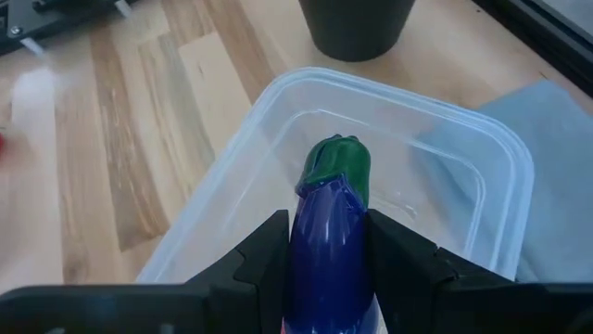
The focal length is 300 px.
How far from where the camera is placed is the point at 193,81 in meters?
0.28

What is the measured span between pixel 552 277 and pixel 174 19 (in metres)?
0.39

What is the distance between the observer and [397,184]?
209mm

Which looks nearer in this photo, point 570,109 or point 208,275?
point 208,275

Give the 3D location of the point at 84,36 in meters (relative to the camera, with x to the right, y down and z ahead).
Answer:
(-0.241, -0.149, 0.335)

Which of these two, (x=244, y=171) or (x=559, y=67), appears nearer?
(x=244, y=171)

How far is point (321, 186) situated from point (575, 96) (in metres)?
0.24

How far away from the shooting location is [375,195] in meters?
0.21

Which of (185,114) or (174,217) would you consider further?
(185,114)

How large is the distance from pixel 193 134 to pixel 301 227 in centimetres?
19.1

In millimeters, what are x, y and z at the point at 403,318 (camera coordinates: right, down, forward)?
(26, 37, 74)

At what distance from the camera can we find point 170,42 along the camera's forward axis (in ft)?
1.02

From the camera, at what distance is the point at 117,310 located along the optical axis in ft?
0.12

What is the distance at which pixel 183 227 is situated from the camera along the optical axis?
12.7 centimetres

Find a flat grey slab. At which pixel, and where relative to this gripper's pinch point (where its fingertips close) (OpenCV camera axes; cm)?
(555, 130), offset (15.5, -4.4, 8.3)

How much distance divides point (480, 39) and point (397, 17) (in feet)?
0.28

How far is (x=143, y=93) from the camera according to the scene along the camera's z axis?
0.28m

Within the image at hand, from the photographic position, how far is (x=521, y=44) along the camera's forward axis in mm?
248
